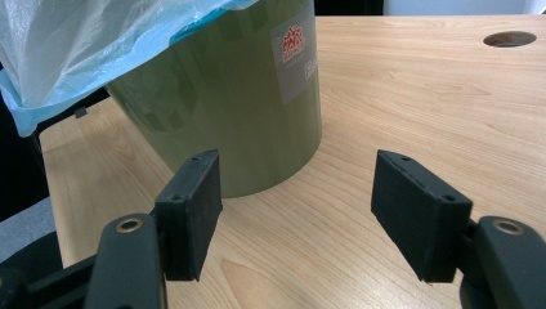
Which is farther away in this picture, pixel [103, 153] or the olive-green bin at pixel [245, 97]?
Pixel [103, 153].
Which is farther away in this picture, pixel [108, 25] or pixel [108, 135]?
Pixel [108, 135].
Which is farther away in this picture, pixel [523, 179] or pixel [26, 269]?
Pixel [26, 269].
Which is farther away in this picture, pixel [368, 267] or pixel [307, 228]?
Pixel [307, 228].
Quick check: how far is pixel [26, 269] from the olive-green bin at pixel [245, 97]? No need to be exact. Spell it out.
Thirty-four centimetres.
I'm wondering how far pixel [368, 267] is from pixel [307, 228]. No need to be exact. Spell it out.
Five centimetres.
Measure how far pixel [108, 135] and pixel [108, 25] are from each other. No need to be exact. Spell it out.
Thirty-three centimetres.
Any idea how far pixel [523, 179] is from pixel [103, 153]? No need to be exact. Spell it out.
Forty-five centimetres.
